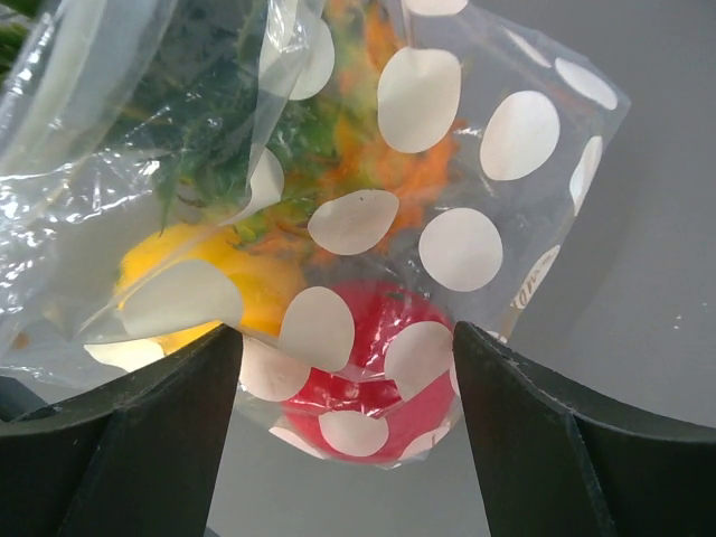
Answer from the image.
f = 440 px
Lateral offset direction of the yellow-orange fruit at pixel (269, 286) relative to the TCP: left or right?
left
